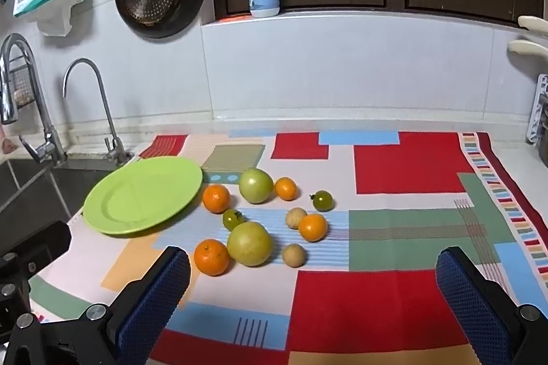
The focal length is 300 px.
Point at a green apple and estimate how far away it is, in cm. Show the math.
Pixel: (256, 185)
Opposite edges: (256, 168), (256, 204)
Span in the image = 204 - 168 = 36 px
Actual span: about 5.2 cm
Distance from the camera = focal length * actual span / span in the image = 300 * 5.2 / 36 = 43.3 cm
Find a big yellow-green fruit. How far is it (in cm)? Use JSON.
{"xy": [250, 243], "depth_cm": 30.8}
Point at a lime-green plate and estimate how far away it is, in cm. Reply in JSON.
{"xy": [143, 194], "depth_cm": 44.8}
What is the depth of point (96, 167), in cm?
59.0
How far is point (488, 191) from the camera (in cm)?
42.3
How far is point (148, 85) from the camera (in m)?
0.606
